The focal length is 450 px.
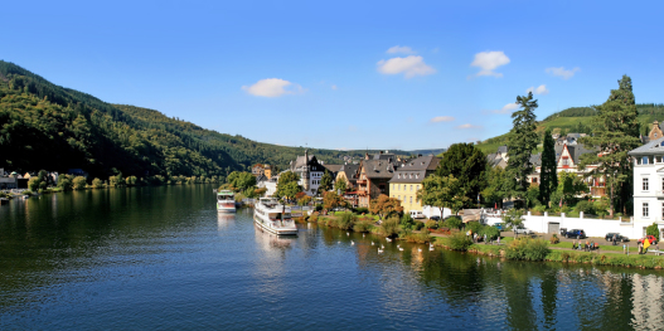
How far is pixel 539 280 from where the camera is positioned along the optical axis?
4270cm

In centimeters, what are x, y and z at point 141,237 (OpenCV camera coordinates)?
(-2995, 1135, 7206)

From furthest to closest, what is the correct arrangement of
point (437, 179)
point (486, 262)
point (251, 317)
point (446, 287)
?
point (437, 179) → point (486, 262) → point (446, 287) → point (251, 317)

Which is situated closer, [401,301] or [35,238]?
[401,301]

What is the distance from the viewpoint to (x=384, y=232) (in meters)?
68.3

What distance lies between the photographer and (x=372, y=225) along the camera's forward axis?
74.2 metres

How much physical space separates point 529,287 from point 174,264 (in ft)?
123

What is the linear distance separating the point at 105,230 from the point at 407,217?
5109 cm

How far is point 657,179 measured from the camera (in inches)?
2022

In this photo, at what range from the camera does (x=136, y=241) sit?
224 ft

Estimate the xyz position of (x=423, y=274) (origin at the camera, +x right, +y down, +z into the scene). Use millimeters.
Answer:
(9348, 11135, 45795)

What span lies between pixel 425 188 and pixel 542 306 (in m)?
36.2

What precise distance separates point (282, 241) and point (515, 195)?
36.4 m

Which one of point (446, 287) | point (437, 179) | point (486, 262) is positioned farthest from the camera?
point (437, 179)

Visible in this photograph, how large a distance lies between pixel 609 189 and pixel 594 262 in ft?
76.6

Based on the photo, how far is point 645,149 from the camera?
53.1 meters

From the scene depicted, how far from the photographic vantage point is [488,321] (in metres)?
32.8

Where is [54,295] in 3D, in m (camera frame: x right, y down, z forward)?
(-24.18, 11.35, 39.97)

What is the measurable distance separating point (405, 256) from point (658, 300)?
26.0 metres

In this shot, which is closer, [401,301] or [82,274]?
[401,301]

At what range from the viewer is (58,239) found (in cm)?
6857

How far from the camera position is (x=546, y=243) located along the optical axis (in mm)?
50228

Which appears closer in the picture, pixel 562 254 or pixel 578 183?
pixel 562 254
